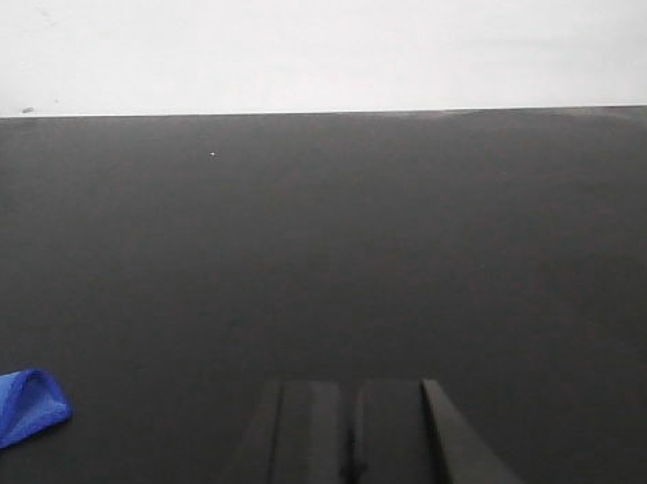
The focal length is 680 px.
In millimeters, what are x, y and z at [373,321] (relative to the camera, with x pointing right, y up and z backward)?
(32, -51, -434)

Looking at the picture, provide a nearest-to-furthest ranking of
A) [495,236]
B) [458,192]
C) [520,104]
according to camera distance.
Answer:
[495,236] < [458,192] < [520,104]

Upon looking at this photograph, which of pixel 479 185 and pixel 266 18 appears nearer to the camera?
pixel 479 185

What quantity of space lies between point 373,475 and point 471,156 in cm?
61.3

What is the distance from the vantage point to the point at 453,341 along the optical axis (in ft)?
1.35

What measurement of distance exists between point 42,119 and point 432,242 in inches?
20.09

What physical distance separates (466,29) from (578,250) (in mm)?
358

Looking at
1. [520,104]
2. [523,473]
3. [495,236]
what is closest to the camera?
[523,473]

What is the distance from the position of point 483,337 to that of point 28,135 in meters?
0.56

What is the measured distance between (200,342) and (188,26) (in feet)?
1.50

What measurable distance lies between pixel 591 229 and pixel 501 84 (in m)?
0.31

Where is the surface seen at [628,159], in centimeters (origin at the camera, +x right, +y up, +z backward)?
(29.7, 8.1, -66.1)

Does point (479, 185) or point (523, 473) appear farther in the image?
point (479, 185)

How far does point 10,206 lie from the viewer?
0.60 meters

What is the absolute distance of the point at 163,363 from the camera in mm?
401

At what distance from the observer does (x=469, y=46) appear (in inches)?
30.56

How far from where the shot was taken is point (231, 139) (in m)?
0.73

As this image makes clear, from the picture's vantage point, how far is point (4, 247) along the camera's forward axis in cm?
53.1

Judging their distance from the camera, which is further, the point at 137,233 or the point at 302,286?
the point at 137,233

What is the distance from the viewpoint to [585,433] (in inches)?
13.50

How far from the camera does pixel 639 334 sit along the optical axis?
1.360 feet

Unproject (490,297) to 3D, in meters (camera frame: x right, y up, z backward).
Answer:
(0.112, -0.037, -0.454)

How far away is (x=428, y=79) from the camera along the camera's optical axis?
2.601ft
